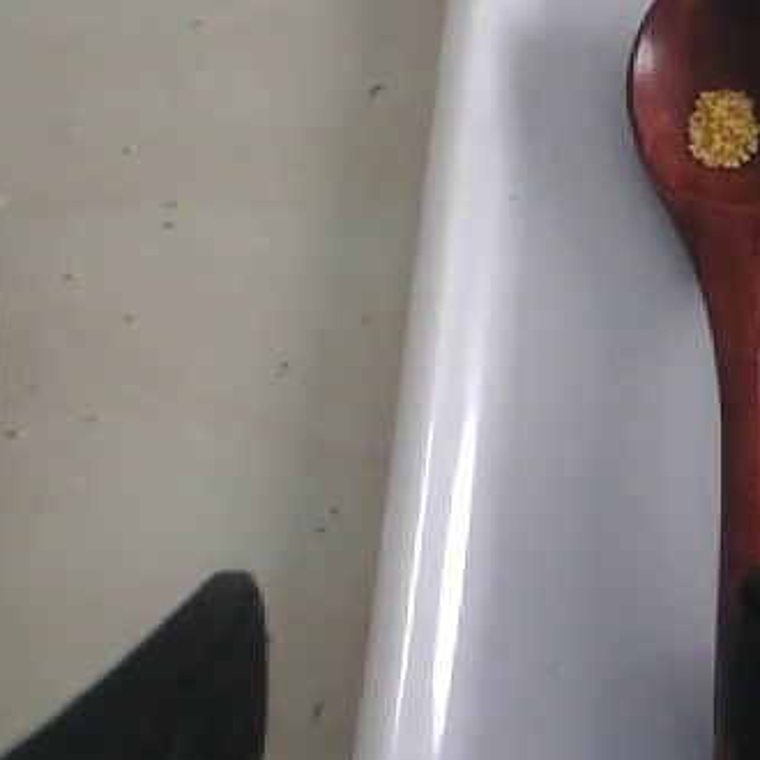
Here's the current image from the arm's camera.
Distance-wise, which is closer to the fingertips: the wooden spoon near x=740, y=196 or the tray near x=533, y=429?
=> the tray
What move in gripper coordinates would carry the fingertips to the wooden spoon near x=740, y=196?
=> 47 mm right, 24 mm up, 112 mm forward
